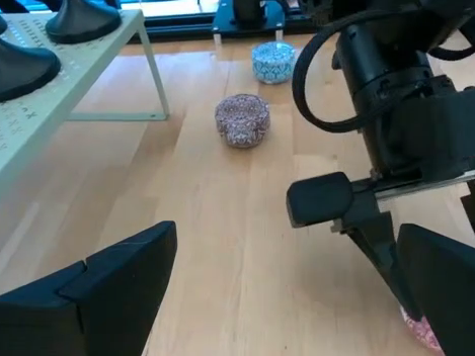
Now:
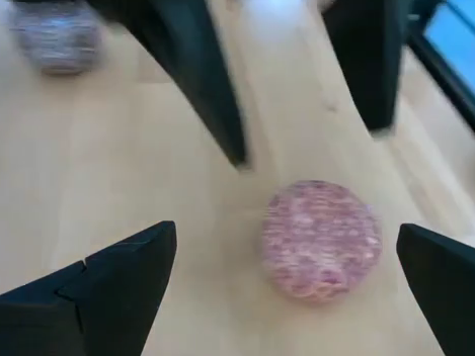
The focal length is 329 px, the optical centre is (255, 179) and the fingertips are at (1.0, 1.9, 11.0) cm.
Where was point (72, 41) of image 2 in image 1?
[253, 127]
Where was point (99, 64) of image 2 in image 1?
[266, 140]
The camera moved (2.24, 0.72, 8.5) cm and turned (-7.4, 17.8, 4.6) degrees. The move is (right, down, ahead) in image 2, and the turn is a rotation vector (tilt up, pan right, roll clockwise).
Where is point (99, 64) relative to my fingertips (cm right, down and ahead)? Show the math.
Same point in image 1: (266, 140)
Lens distortion: small
With the camera's turn undone = (266, 140) rotated by (7.4, -17.8, -4.6) degrees = (155, 97)
Disparity in x = 155 − 99 = 56 px
Pixels from centre = 155 − 255 = -100 px
Depth = (focal length × move right − pixels from centre × move ahead) / disparity = (329 × 2.24 − (-100) × 8.5) / 56 = (736.96 − (-850)) / 56 = 1586.96 / 56 = 28.3 cm
Right of the camera ≈ -13.6 cm
Down from the camera ≈ -10.0 cm
Offset = (right, down, depth) − fingertips = (-13.6, -10.0, 28.3) − (1.0, 1.9, 11.0) = (-14.6, -11.9, 17.3) cm
Between the fingers? no
